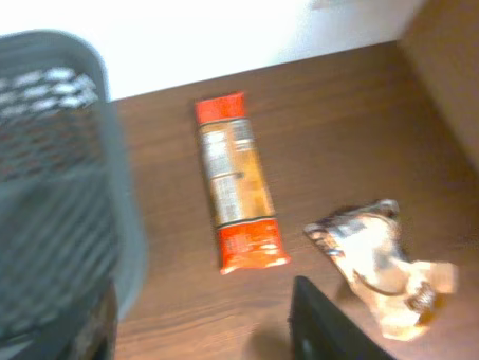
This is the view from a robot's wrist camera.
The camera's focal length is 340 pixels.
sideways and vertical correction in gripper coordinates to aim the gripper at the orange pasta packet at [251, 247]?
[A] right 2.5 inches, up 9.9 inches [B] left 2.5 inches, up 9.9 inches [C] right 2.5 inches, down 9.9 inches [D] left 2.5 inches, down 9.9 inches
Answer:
[C]
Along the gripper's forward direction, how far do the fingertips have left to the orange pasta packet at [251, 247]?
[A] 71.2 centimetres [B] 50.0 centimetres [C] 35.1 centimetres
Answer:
[C]
